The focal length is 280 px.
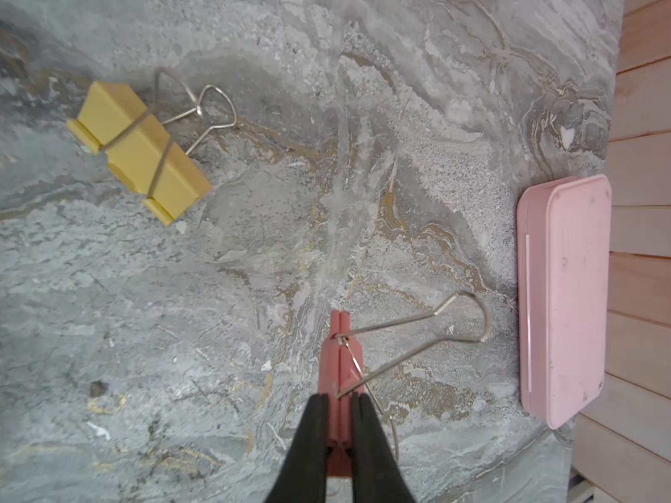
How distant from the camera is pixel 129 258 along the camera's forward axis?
13.5cm

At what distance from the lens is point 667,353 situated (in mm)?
285

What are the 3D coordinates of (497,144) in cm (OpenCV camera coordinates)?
(12.8, -7.9, 21.8)

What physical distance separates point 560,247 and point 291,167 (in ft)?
0.706

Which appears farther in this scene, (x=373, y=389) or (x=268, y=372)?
(x=373, y=389)

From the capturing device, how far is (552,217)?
8.32 inches

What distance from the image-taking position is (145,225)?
5.33 inches

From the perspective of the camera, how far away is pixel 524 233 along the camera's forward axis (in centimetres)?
23.0

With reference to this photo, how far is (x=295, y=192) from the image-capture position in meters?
0.161

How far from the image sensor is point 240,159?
0.148 metres

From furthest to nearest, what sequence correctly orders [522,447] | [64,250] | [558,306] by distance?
[522,447] > [558,306] > [64,250]

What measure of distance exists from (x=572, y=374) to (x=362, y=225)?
0.779ft

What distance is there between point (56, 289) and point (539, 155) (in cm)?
33.3

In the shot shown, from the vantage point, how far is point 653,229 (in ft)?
0.959

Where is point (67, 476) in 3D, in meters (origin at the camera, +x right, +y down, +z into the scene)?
(-0.127, 0.100, 0.137)

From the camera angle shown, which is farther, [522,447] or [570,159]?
[522,447]

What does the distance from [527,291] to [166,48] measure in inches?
11.43

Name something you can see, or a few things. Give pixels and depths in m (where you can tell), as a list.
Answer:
- grey marble tabletop [86,305]: 0.131 m
- pink clip [341,348]
